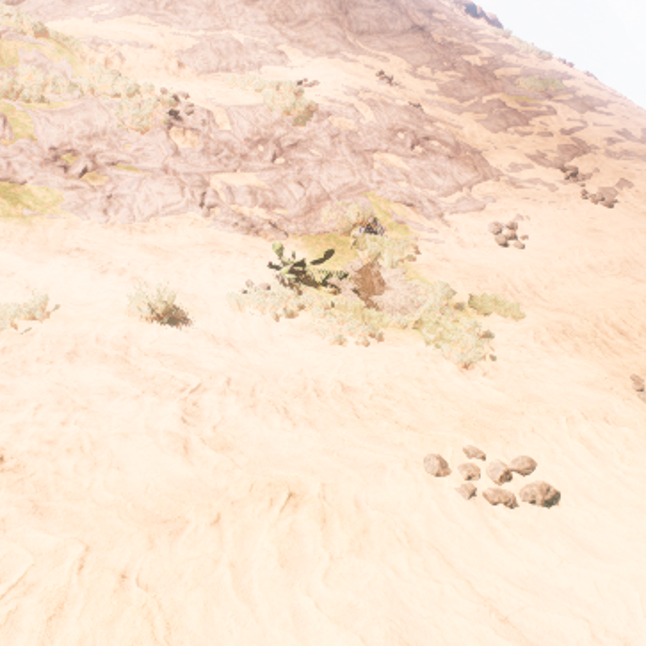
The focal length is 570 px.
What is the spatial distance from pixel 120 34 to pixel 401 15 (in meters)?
8.53

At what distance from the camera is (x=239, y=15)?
13.3 m

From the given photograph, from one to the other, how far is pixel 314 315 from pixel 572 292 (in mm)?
4128

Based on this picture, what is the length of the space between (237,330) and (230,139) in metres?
4.80

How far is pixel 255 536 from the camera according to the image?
3130mm

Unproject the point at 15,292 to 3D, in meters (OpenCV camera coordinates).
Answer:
(-2.98, -0.30, 5.43)

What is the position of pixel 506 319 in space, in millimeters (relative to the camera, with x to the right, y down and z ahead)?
(2269, -62, 7135)

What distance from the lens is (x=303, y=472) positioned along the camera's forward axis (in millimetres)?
3714

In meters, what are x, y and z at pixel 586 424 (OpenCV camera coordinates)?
(2.24, 0.85, 4.97)

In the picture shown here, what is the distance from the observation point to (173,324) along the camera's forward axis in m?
5.43

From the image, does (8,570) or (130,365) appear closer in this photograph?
(8,570)

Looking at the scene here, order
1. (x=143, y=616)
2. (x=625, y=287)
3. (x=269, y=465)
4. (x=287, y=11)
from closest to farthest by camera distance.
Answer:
(x=143, y=616) → (x=269, y=465) → (x=625, y=287) → (x=287, y=11)

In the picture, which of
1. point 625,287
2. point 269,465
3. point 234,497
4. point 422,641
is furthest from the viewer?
point 625,287

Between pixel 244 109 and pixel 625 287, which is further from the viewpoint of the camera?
pixel 244 109

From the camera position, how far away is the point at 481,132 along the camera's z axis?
1242cm

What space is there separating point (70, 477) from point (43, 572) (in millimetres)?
675

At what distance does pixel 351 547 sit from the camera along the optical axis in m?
3.17

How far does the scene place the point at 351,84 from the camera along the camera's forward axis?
1147cm

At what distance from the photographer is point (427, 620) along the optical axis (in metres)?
2.84

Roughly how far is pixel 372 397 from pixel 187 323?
1.98 metres

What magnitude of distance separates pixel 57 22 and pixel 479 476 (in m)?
13.1

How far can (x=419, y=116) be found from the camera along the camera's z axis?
461 inches

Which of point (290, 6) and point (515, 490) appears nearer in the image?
point (515, 490)
